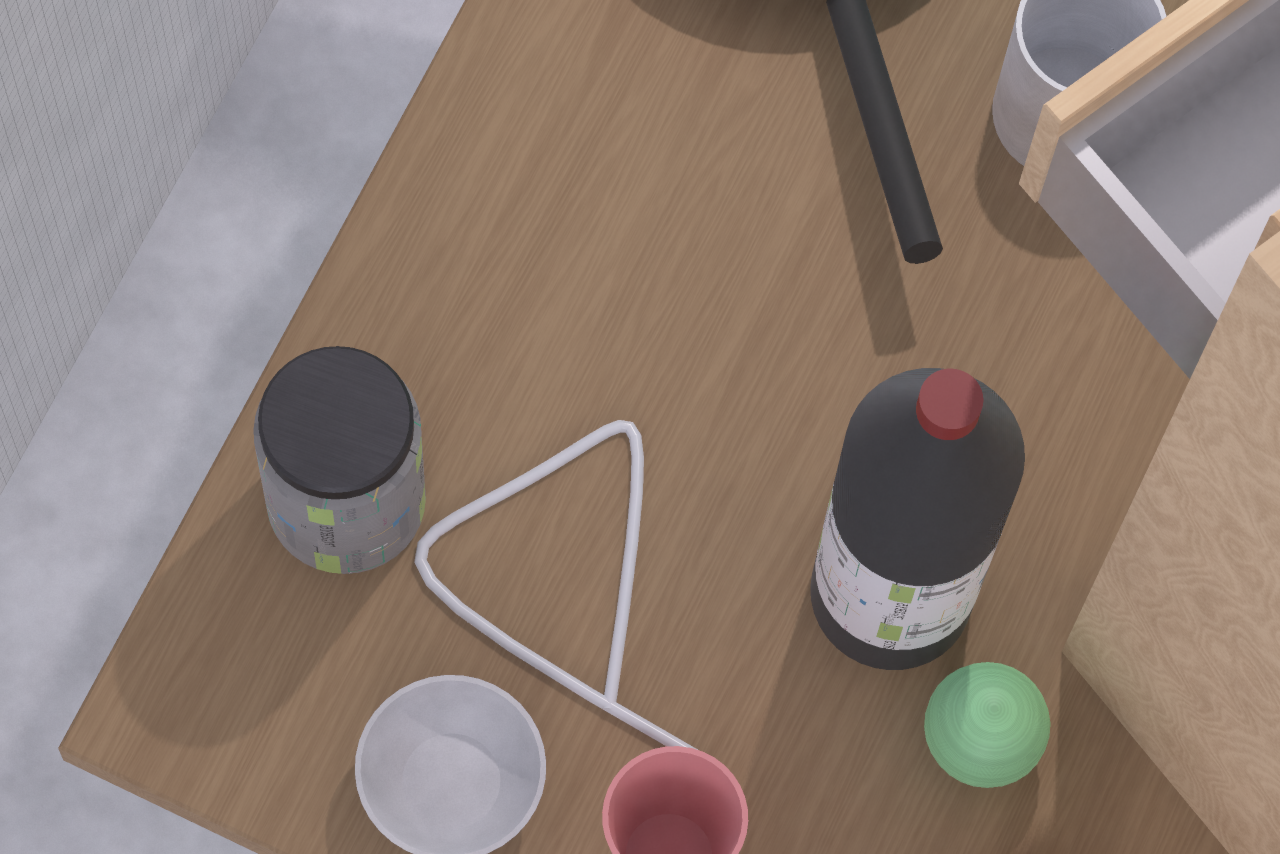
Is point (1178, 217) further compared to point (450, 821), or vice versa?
point (450, 821)

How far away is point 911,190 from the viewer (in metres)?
2.152

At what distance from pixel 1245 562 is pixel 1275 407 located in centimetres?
16.1

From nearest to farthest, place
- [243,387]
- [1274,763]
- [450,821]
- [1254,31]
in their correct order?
[1254,31] → [1274,763] → [450,821] → [243,387]

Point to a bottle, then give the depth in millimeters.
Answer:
(915, 516), 1908 millimeters

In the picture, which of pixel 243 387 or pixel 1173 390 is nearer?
pixel 1173 390

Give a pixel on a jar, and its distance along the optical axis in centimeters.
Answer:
(341, 459), 202.1 centimeters

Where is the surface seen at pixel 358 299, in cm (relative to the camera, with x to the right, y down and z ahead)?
(-15.5, -7.0, 219.6)

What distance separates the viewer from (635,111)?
88.12 inches

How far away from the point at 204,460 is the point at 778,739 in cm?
94.4

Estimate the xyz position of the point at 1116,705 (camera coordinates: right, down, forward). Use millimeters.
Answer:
(253, 148, 2118)

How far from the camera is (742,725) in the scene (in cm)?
212.3

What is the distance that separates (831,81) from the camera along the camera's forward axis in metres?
2.248

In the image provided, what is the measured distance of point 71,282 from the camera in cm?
288.3

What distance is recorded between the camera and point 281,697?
6.958 ft

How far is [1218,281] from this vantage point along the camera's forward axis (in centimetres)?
183.0

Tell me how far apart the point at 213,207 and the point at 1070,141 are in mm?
1364

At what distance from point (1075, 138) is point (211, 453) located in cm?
131.0

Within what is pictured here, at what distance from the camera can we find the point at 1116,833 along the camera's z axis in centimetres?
211.0
